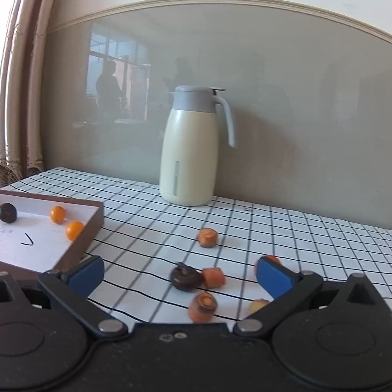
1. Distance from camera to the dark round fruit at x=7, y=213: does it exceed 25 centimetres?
yes
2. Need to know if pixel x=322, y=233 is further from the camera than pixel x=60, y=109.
no
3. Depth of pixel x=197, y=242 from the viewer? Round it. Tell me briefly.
Estimated at 41 centimetres.
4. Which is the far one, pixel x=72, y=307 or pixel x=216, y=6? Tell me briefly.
My answer is pixel x=216, y=6.
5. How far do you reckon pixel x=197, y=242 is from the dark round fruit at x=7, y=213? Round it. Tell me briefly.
38 centimetres or so.
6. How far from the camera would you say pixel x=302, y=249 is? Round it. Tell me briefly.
Pixel x=302, y=249 sits about 42 centimetres away.
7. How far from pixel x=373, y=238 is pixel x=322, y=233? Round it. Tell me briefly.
It comes to 17 centimetres.
